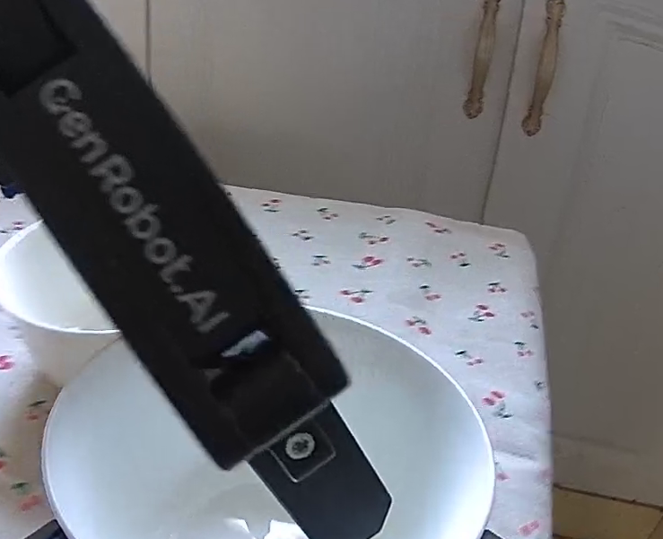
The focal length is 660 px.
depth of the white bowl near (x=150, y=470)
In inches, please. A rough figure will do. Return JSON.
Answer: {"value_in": 6}
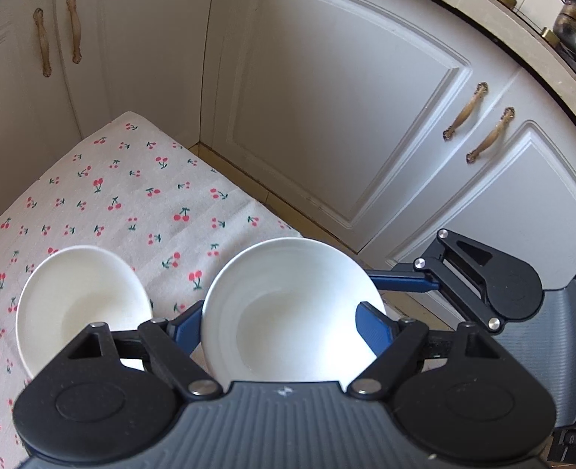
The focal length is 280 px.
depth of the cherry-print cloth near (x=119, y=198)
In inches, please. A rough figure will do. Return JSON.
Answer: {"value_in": 9}
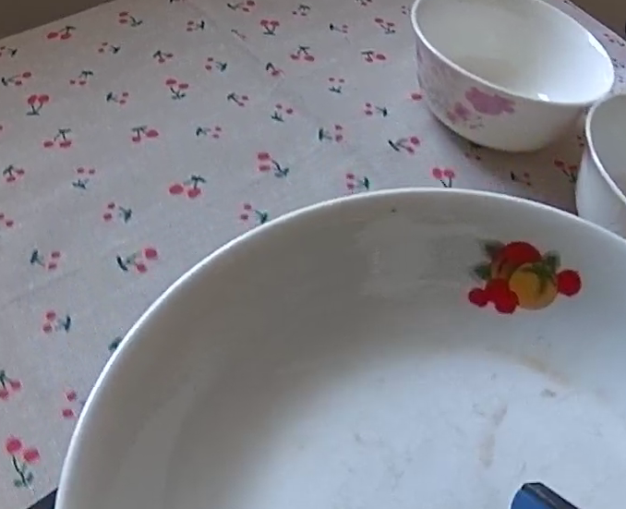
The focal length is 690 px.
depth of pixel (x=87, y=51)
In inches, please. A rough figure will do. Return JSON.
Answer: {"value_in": 15}
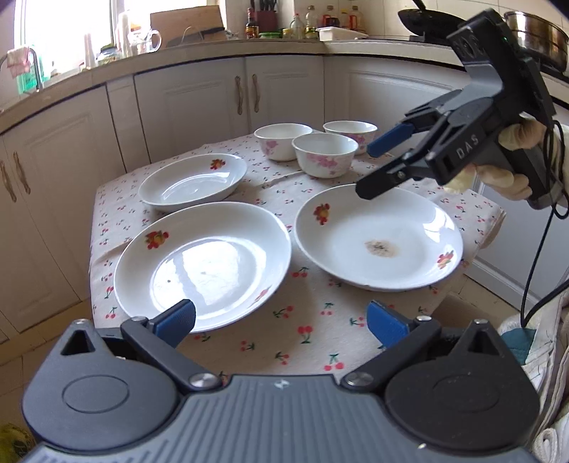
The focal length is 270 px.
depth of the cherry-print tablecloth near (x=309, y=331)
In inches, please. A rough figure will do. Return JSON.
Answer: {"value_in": 8}
